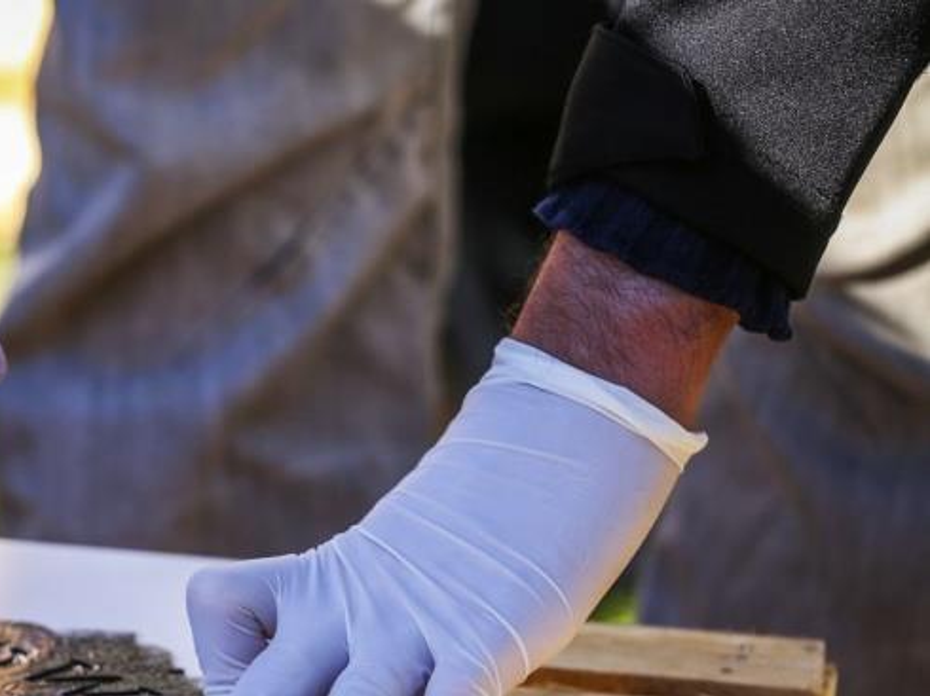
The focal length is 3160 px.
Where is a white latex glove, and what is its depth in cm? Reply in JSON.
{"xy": [426, 598], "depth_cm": 101.2}
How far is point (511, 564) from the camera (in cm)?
101.8
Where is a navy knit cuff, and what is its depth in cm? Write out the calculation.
Pixel: (669, 251)
Endpoints: (551, 192), (788, 315)
Size in pixels = √((788 − 551)² + (315 − 192)²) = 267 px
Real size ≈ 8.7 cm
Distance = focal length × real size ÷ size in pixels = 3160 × 8.7 ÷ 267 = 103.0 cm
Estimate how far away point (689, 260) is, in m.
1.03
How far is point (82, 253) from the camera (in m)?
1.38
